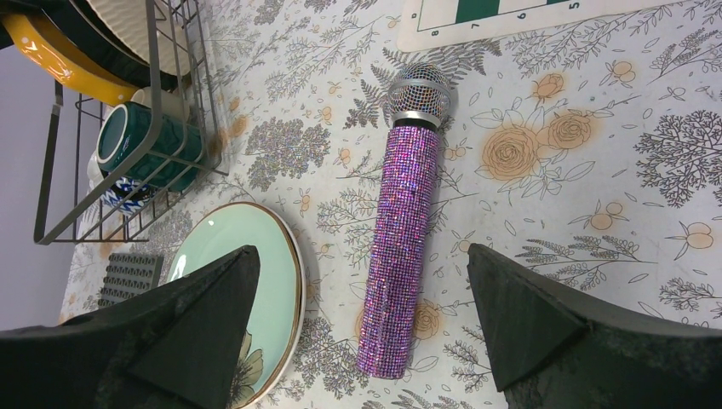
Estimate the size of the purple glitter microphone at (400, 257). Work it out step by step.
True size ≈ 23.0 cm
Edges: (386, 377), (423, 63)
Size in the image = sqrt((423 - 386)^2 + (377 - 63)^2) = 316 px
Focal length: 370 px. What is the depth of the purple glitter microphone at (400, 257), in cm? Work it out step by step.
Distance from the camera = focal length * true size / size in the image = 370 * 23.0 / 316 = 26.9 cm
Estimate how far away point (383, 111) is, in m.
0.346
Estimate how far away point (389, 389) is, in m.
0.279
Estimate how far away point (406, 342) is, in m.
0.262
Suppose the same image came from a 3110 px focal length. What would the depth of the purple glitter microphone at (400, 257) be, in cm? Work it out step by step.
Distance from the camera = focal length * true size / size in the image = 3110 * 23.0 / 316 = 226.4 cm
